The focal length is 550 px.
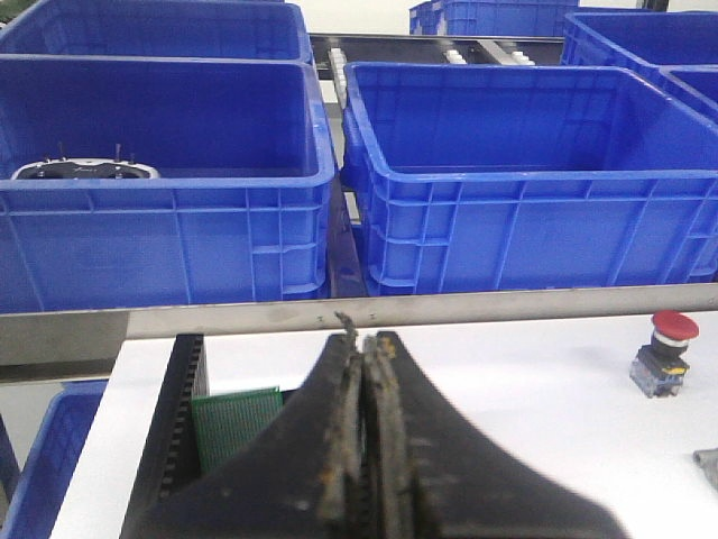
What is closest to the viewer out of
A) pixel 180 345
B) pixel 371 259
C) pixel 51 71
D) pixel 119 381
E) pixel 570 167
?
pixel 180 345

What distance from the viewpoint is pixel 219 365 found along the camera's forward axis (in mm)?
539

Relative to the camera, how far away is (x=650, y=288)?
63.7 cm

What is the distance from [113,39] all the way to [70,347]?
25.27 inches

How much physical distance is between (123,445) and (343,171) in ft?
1.526

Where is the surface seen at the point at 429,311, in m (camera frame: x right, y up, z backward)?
(0.077, -0.074, -0.609)

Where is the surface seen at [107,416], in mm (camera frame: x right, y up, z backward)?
(-216, -146, -474)

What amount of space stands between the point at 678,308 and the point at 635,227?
148mm

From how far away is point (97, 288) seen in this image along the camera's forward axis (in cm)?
54.1

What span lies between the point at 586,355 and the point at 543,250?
0.116 m

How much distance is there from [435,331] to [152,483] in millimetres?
352

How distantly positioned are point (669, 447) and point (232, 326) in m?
0.420

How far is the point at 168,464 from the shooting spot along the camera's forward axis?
0.325 meters

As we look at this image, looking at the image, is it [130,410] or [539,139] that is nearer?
[130,410]

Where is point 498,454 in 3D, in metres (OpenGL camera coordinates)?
(0.018, -0.028, -0.073)

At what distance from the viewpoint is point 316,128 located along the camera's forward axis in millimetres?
586

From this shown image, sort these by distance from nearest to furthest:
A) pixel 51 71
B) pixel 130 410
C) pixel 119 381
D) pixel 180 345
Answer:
1. pixel 180 345
2. pixel 130 410
3. pixel 119 381
4. pixel 51 71

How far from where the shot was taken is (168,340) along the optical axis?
0.567 metres

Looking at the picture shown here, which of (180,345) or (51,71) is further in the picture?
(51,71)

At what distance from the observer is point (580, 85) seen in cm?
81.4

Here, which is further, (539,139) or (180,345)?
(539,139)

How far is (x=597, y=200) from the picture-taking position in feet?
1.834

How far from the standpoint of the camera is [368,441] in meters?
0.108
